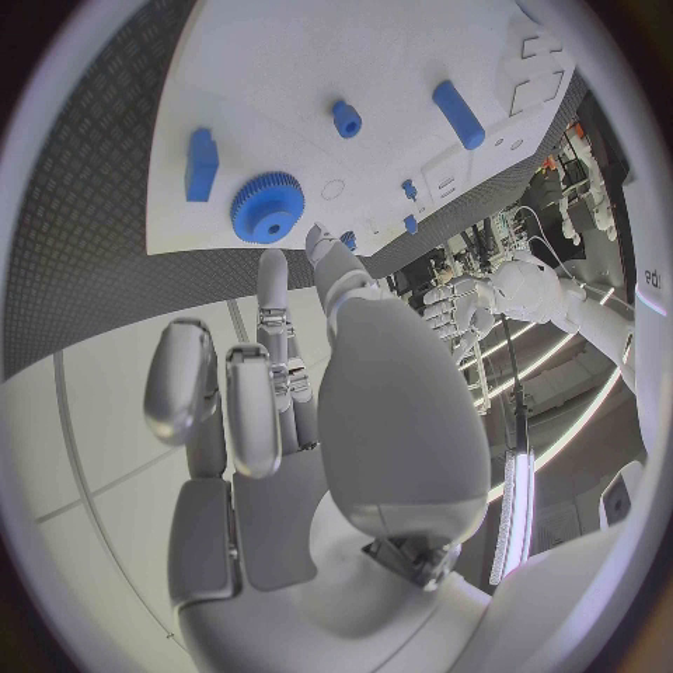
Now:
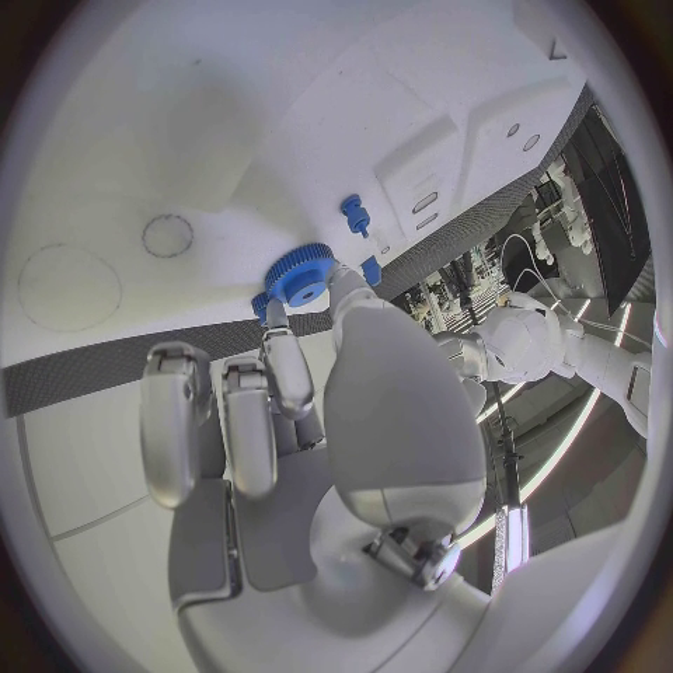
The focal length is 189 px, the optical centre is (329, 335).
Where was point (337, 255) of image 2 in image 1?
[393, 211]
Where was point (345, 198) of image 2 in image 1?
[404, 181]
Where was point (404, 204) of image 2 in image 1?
[434, 184]
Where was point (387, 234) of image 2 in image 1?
[423, 200]
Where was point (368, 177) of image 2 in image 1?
[417, 171]
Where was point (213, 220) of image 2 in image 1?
[352, 185]
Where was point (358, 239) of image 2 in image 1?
[408, 202]
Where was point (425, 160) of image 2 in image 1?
[446, 163]
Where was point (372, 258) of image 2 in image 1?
[411, 216]
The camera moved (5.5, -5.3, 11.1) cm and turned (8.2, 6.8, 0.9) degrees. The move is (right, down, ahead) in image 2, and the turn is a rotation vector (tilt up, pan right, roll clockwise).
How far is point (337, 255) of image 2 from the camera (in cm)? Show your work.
Match in image 1: (393, 211)
Lens distortion: too large to triangulate
Estimated depth ≈ 17.0 cm
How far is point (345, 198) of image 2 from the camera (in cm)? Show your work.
Match in image 1: (404, 181)
Lens distortion: too large to triangulate
Estimated depth ≈ 10.4 cm
